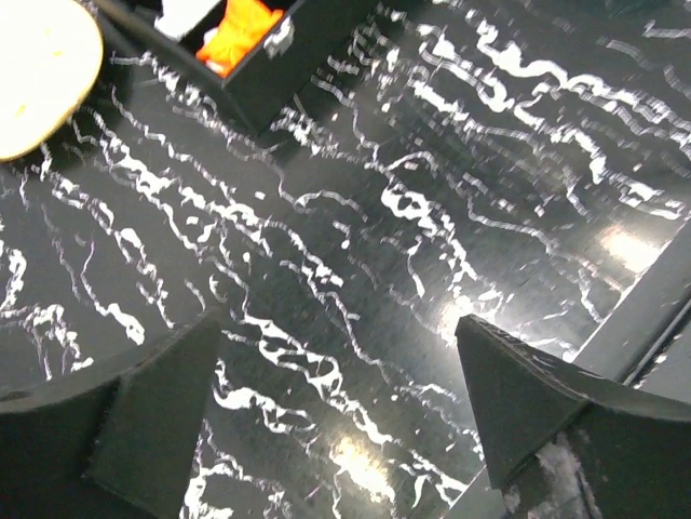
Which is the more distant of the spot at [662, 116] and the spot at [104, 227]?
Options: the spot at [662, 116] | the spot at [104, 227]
the spot at [104, 227]
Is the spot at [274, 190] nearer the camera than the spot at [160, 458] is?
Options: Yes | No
No
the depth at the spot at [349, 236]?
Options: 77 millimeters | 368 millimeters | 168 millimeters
368 millimeters
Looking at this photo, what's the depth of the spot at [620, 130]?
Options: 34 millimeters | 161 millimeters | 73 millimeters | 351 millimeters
351 millimeters
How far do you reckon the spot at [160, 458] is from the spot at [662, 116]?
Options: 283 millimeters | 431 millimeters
431 millimeters
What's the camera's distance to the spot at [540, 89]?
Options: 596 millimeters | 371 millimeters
371 millimeters
